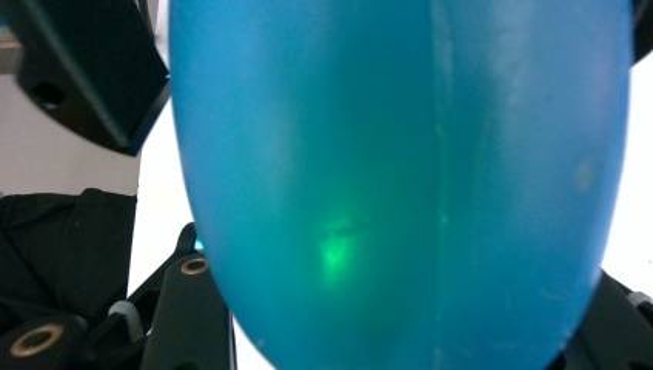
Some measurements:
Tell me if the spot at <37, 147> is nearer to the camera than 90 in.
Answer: Yes.
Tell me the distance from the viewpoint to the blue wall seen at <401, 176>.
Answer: Somewhere near 1.8 in.
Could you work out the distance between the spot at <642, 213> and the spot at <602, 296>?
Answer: Best guess: 9.7 in.
